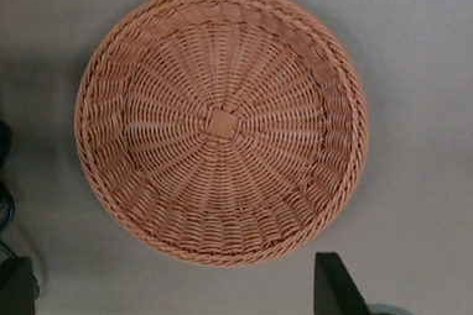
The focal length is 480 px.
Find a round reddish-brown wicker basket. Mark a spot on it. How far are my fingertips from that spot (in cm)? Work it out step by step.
Where the fingertips would meet: pixel (205, 252), depth: about 16.3 cm
Round reddish-brown wicker basket: pixel (222, 122), depth: about 51.8 cm
Forward = object depth - fingertip depth = 51.8 - 16.3 = 35.5 cm
Right of the fingertips: about -0.8 cm
Down from the fingertips: about -2.7 cm
Straight-line distance = sqrt(forward^2 + right^2 + down^2) = sqrt(35.5^2 + (-0.8)^2 + (-2.7)^2) = 35.6 cm
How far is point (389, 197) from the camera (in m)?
0.541
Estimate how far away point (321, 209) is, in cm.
49.6
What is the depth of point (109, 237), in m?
0.569
